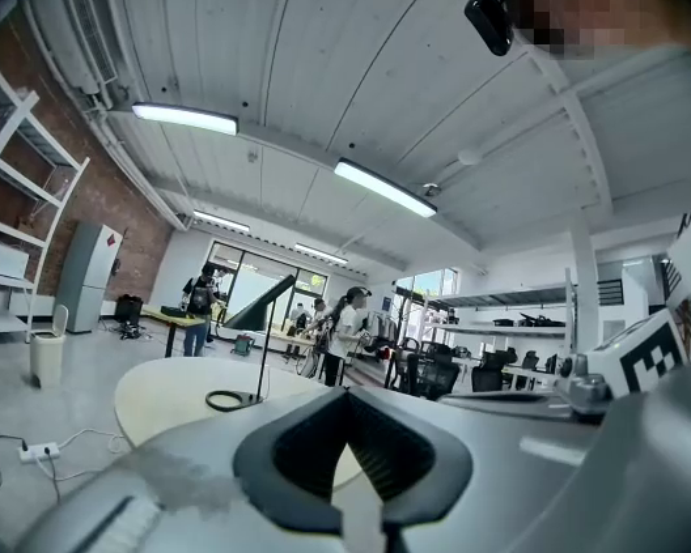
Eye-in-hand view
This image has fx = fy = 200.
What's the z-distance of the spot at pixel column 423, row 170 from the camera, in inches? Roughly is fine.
~69 inches
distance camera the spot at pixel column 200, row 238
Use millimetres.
~3898 millimetres
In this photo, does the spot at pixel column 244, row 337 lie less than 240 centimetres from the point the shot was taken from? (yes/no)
No
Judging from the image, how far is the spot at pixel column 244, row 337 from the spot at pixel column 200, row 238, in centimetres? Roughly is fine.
~254 centimetres
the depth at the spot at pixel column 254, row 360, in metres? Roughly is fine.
~3.32 metres
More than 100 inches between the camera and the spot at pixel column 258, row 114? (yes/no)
No
